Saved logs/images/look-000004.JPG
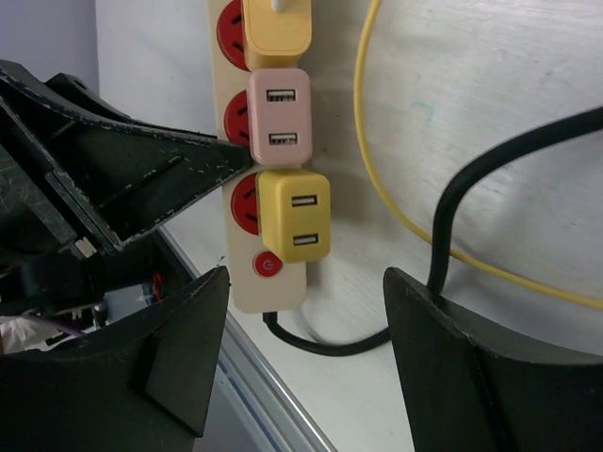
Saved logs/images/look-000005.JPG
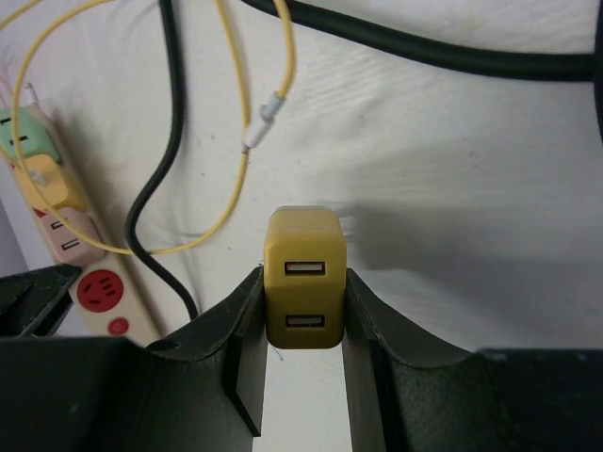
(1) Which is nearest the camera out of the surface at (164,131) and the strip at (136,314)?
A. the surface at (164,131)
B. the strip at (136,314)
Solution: A.
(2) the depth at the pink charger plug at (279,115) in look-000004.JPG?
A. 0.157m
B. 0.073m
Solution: A.
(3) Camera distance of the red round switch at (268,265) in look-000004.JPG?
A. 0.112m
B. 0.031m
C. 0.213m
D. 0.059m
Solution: C.
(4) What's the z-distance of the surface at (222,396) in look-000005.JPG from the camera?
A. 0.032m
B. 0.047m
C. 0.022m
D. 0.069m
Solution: D.
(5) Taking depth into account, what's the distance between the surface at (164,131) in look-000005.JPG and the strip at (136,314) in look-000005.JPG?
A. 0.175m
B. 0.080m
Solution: A.
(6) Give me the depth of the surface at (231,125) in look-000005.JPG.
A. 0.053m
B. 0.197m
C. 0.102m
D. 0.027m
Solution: B.
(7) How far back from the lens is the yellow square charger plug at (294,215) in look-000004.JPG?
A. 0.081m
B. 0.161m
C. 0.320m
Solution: B.
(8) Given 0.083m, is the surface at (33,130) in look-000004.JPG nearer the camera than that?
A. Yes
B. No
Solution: B.
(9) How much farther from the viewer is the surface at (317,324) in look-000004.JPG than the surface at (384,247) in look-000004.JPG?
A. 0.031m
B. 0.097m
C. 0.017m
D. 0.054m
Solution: D.
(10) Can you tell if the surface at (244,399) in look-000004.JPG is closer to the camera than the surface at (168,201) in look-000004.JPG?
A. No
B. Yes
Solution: A.
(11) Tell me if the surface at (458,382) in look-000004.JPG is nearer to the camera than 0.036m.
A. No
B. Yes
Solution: A.
